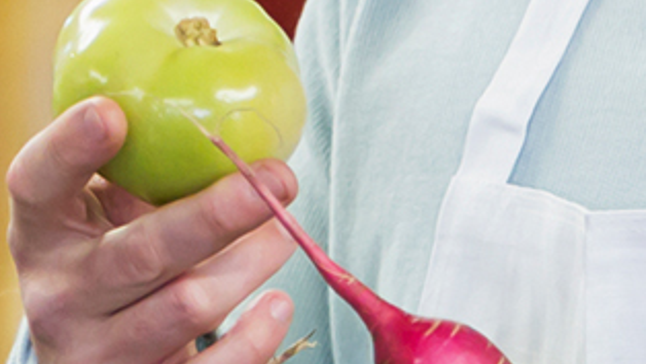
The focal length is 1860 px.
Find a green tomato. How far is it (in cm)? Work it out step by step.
Position in the image: (182, 79)
Opposite edges: (66, 21), (297, 138)
Size in the image = √((297 - 66)² + (138 - 21)²) = 259 px
Physical size ≈ 9.0 cm
Distance = focal length × physical size / size in the image = 1860 × 9.0 / 259 = 64.6 cm
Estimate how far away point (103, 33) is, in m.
0.641
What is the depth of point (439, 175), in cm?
85.4
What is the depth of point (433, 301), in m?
0.837
